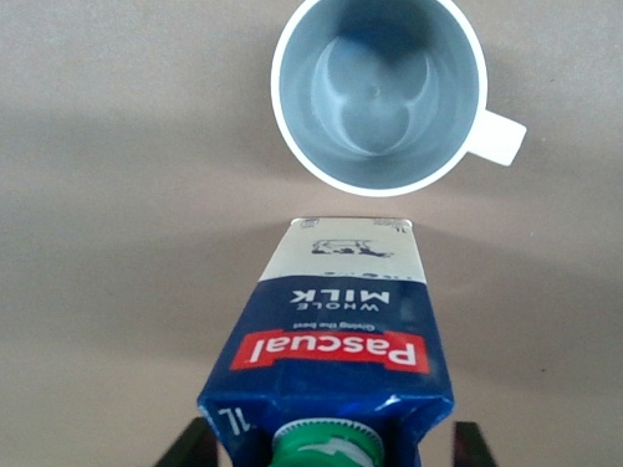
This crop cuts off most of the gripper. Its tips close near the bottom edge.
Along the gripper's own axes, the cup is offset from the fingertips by 1 in to the right, 6 in up and 5 in forward.
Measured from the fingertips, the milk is 2 in away.
